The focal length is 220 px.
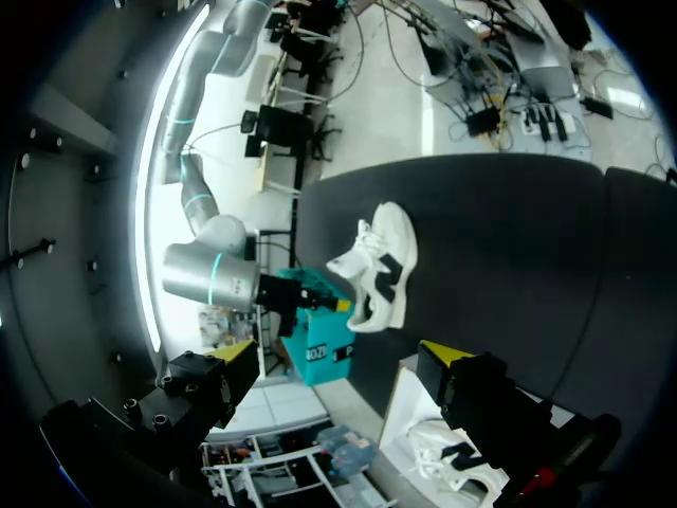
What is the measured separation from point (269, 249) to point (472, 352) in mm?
3277

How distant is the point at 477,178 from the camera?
0.31m

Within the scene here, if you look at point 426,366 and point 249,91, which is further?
point 249,91

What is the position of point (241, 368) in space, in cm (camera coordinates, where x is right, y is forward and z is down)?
(-4.7, 9.0, 5.1)

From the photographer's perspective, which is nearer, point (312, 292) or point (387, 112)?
point (312, 292)

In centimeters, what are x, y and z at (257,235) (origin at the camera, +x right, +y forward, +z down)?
(-113.4, 291.3, -34.3)

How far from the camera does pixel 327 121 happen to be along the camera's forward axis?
2.51 meters

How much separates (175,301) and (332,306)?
3.50 meters

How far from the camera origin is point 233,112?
2.55 m

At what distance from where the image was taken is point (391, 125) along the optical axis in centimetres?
150.8

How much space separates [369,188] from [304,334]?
680mm

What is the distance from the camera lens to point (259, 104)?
2693mm

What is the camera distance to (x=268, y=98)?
251.9 centimetres

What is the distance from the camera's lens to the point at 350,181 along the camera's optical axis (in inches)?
26.73

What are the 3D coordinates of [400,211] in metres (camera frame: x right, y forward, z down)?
(0.122, 0.436, -0.100)

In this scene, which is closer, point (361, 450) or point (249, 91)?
point (361, 450)

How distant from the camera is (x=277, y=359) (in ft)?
11.55

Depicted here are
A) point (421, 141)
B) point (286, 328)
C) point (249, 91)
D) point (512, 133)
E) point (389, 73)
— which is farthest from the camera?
point (249, 91)

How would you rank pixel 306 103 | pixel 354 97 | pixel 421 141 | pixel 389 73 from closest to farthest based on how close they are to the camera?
pixel 421 141, pixel 389 73, pixel 354 97, pixel 306 103

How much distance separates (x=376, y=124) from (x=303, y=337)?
176.7 centimetres

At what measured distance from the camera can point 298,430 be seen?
2.44 m

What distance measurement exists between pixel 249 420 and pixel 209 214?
3131 millimetres

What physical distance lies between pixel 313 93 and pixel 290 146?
1.62 m
